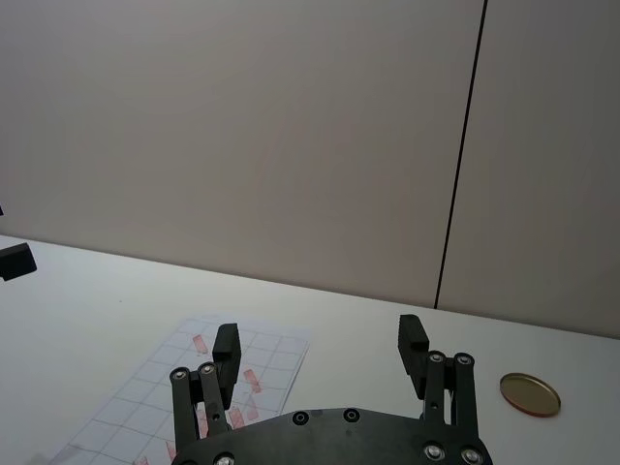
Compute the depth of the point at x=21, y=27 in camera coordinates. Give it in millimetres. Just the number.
619

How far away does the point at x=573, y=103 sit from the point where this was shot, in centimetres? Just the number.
44.1

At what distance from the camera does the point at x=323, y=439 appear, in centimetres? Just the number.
9.5

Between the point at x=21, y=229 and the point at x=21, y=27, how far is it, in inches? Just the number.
16.1

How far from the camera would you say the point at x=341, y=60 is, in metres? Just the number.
0.500

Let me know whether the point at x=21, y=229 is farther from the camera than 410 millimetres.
yes

